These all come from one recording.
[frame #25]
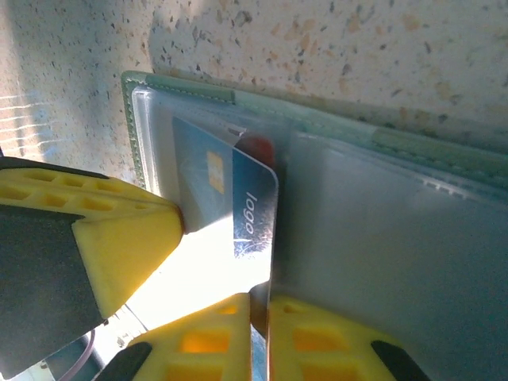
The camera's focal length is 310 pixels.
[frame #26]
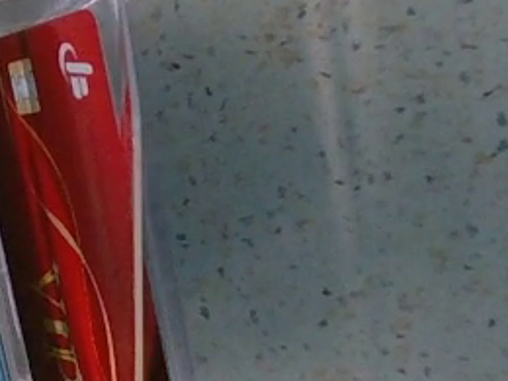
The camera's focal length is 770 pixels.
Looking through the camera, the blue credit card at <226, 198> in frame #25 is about 96 mm away.
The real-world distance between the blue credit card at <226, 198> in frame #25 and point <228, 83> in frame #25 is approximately 34 mm.
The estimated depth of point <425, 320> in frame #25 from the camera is 64 mm.
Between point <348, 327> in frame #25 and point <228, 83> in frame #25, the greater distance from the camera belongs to point <228, 83> in frame #25.
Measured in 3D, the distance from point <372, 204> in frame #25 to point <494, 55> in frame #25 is 32 mm.
